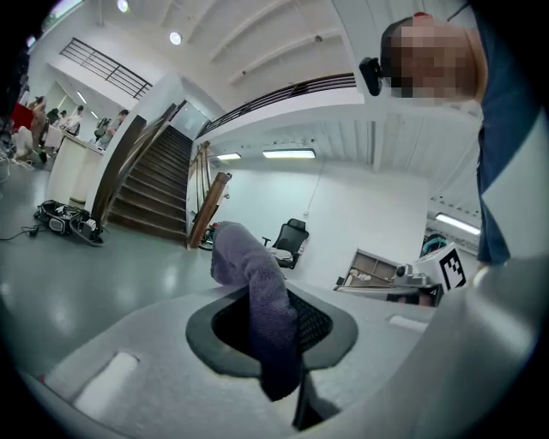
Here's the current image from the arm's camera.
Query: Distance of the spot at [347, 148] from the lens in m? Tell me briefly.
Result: 1.94 metres from the camera.
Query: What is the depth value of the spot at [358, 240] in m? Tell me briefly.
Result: Somewhere near 1.73 metres.
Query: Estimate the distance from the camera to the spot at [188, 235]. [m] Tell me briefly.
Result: Approximately 1.84 metres.
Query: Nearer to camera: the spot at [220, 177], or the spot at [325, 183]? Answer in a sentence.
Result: It's the spot at [220, 177].
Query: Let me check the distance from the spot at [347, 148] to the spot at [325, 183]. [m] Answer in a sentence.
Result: They're about 0.75 metres apart.
